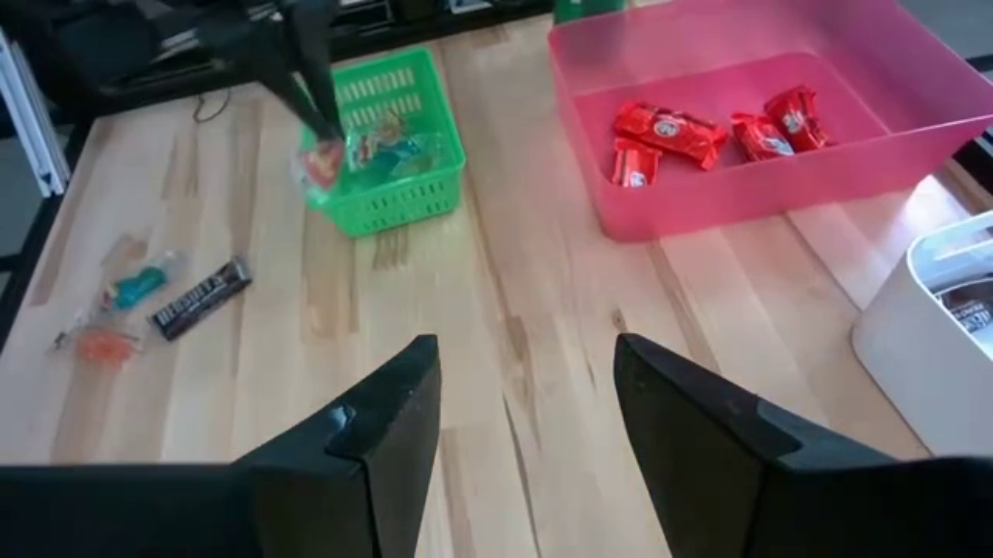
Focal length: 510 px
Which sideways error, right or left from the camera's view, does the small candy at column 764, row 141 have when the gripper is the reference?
Right.
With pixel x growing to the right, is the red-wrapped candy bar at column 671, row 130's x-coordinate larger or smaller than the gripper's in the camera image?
Larger.
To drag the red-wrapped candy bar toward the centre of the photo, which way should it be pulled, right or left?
Left.
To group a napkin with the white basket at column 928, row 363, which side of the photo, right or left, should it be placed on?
Right.
